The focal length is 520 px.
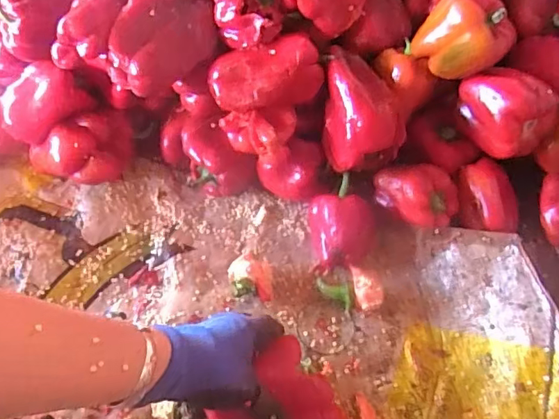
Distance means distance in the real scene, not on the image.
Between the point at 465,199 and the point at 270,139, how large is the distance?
0.751ft

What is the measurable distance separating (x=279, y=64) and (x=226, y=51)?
70 mm

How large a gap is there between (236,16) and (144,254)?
0.961 ft

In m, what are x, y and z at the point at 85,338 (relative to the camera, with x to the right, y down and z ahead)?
(-0.121, 0.080, 0.322)

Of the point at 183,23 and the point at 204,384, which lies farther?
the point at 183,23

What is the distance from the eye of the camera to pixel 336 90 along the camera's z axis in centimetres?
55.5

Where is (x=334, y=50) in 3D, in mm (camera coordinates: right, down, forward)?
(59, -173, 561)

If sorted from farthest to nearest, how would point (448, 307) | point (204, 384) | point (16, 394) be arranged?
point (448, 307) > point (204, 384) > point (16, 394)

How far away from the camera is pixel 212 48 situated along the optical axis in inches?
22.48

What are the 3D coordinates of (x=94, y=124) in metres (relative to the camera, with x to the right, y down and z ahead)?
(-0.226, -0.104, 0.628)

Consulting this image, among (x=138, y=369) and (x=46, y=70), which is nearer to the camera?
(x=138, y=369)

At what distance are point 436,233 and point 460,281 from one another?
5.7 cm

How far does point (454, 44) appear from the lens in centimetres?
51.3

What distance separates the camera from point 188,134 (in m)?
0.649

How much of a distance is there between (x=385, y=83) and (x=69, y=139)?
1.237ft

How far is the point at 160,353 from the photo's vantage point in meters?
0.358

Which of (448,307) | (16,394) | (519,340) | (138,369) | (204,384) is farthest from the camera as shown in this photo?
(448,307)

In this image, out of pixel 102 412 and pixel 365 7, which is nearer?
pixel 102 412

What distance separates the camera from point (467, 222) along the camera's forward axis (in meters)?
0.582

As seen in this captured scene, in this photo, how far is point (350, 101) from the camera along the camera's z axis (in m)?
0.547

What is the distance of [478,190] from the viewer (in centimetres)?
57.4

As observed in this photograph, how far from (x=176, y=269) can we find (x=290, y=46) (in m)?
0.280

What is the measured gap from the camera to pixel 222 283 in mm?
586
